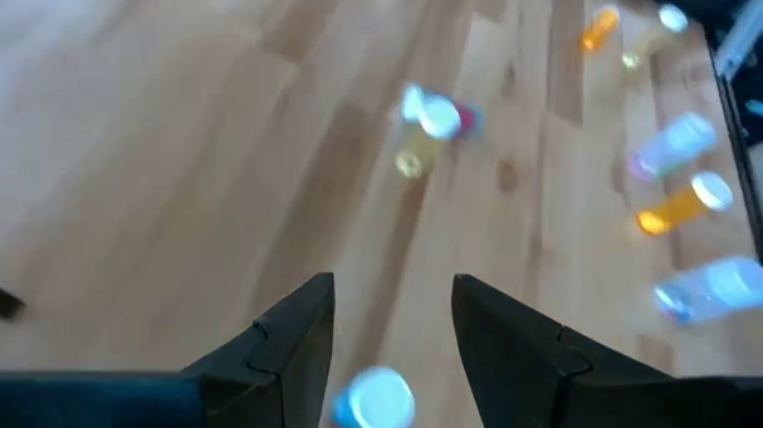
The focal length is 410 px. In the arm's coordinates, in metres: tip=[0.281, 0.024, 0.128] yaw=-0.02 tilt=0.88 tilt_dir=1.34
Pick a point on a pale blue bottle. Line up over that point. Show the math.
Pale blue bottle: pixel (377, 402)
Where the gripper would land: (318, 376)
Offset right in the image: about 0.017 m
Offset up in the image: about -0.020 m
Image right, in the arm's axes = (cos(yaw), sin(yaw)) = (cos(-0.02), sin(-0.02)) = (1.000, -0.020)
Image up, in the arm's axes = (-sin(yaw), cos(yaw)) = (0.020, 1.000)
Move = offset right * image right + offset up * image up = 0.017 * (1.000, -0.020) + (-0.020) * (0.020, 1.000) = (0.017, -0.020) m
Target = tip + move = (0.281, 0.024) + (0.017, -0.020) = (0.298, 0.004) m
Length of the move = sqrt(0.017^2 + (-0.020)^2) = 0.026 m
Lined up before moving (within 0.02 m)? 0.026 >= 0.02, so no
